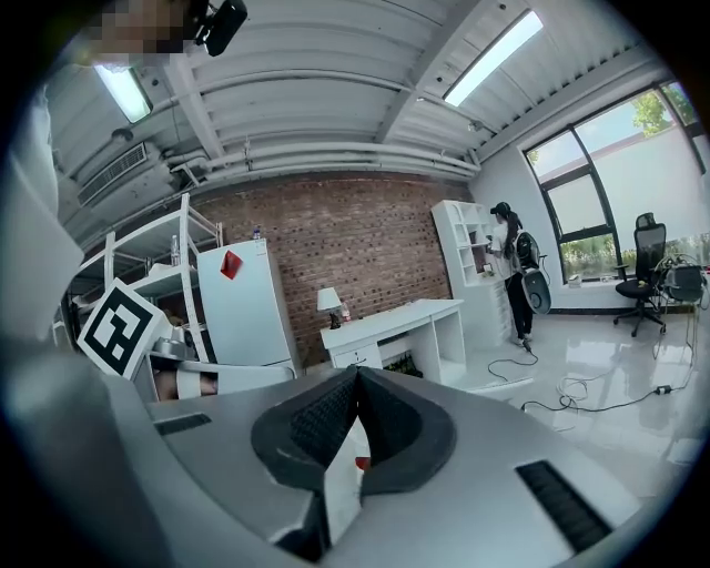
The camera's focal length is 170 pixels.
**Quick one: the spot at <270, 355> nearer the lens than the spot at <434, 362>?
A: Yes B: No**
A

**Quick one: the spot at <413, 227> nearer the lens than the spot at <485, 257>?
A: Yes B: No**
A

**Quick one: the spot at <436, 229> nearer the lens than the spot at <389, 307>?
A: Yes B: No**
B

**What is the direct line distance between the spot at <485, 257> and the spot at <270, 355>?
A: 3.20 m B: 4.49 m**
A

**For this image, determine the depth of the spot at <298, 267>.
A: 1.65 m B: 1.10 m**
A

